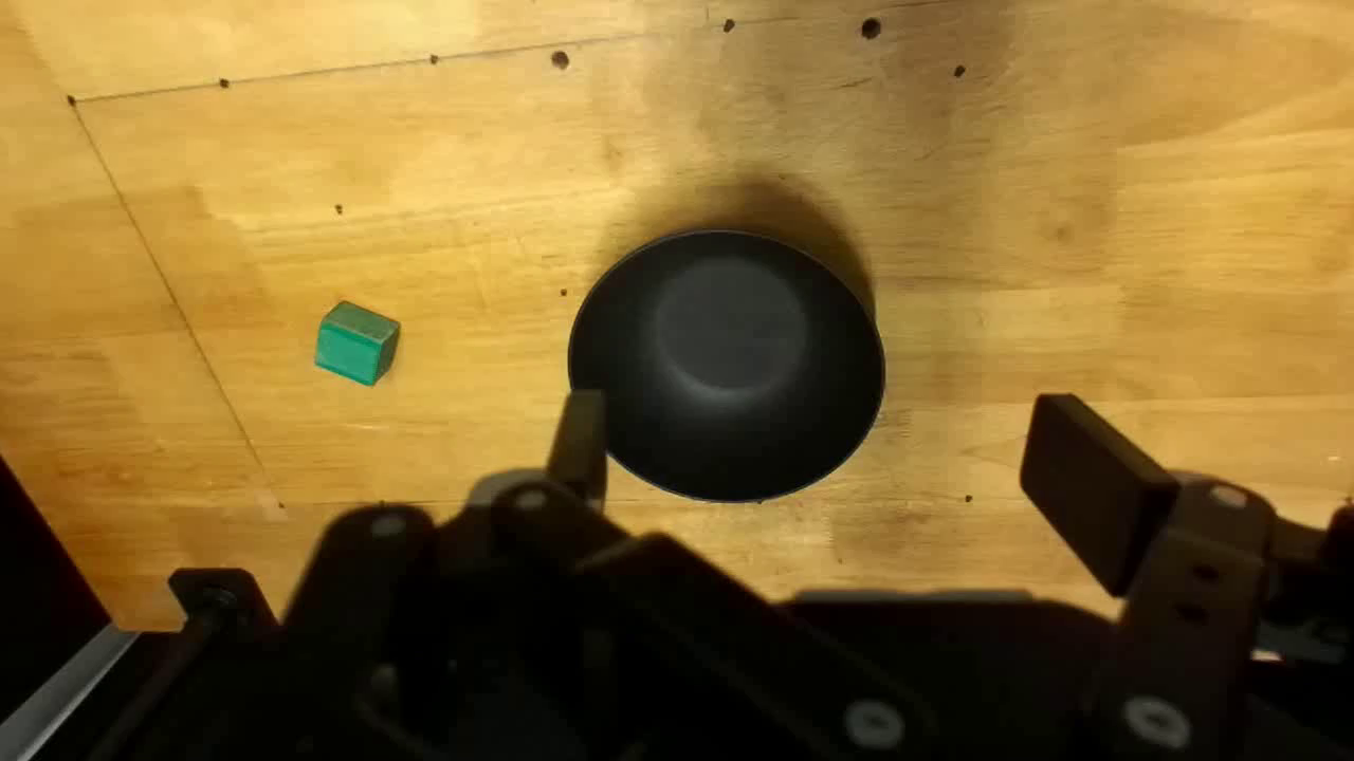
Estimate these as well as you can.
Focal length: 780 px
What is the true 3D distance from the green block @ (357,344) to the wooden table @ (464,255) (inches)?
They're about 3.7 in apart.
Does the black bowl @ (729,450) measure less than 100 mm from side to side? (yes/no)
No.
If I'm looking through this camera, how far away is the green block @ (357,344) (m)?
Depth: 0.506 m.
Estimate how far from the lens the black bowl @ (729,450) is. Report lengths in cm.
Depth: 50.5 cm.
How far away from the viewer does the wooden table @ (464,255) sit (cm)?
The camera is 49.7 cm from the wooden table @ (464,255).
